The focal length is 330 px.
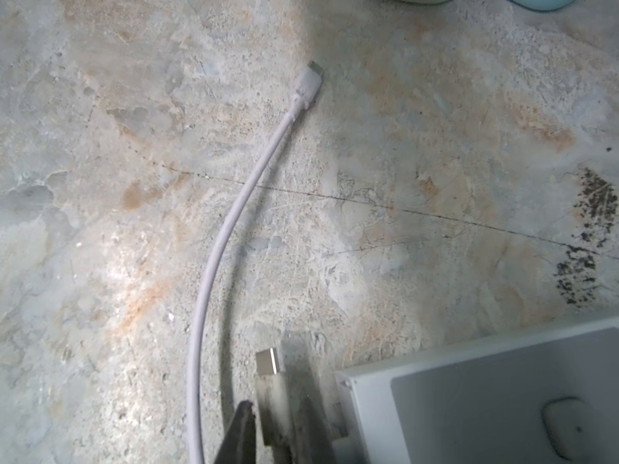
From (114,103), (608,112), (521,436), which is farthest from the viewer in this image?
(608,112)

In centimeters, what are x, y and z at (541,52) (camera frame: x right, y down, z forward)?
(10.9, -8.0, 17.5)

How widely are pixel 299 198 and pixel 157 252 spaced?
0.202ft

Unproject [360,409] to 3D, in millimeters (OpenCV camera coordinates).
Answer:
(13, 44, 92)

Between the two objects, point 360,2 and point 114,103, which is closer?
point 114,103

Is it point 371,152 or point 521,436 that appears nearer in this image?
point 521,436

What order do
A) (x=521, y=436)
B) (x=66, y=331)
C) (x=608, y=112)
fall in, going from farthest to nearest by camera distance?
1. (x=608, y=112)
2. (x=66, y=331)
3. (x=521, y=436)

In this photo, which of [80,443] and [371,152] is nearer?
[80,443]

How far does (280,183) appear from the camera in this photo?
0.14 metres

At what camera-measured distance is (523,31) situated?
17.8cm

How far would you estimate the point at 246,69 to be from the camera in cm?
15.7

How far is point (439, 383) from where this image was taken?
0.314 feet

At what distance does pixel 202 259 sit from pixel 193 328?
28 mm

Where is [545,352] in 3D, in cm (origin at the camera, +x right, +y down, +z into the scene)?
(6.4, 3.1, 10.1)

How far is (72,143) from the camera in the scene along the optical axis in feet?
0.45

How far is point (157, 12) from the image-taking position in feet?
0.53

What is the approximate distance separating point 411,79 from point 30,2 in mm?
201

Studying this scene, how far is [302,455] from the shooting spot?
7.3 cm

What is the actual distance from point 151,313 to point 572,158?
0.607 feet

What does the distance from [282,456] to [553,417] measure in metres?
0.07

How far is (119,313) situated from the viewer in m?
0.12

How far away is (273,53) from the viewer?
0.16 metres

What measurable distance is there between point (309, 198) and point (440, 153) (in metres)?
0.06
